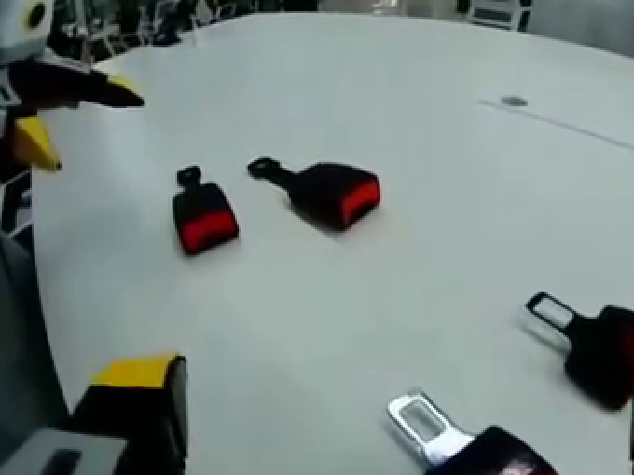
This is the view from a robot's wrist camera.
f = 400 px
please estimate depth for pixel column 515, row 217
1: 30 millimeters 2: 290 millimeters 3: 136 millimeters 4: 63 millimeters
2

What's the spatial distance between pixel column 437, row 135 and pixel column 523, row 300?
1: 381 millimeters 2: 255 millimeters 3: 570 millimeters 4: 852 millimeters
2

Find the depth of pixel column 390, row 8.
1: 4844 millimeters 2: 12453 millimeters 3: 7767 millimeters
1

hey which is further back, pixel column 101, row 226 or pixel column 437, row 135
1: pixel column 437, row 135 2: pixel column 101, row 226
1

Could you tell me how far apart pixel column 390, row 8 and pixel column 92, row 101 really are?
1: 2850 millimeters 2: 11121 millimeters 3: 5630 millimeters
3

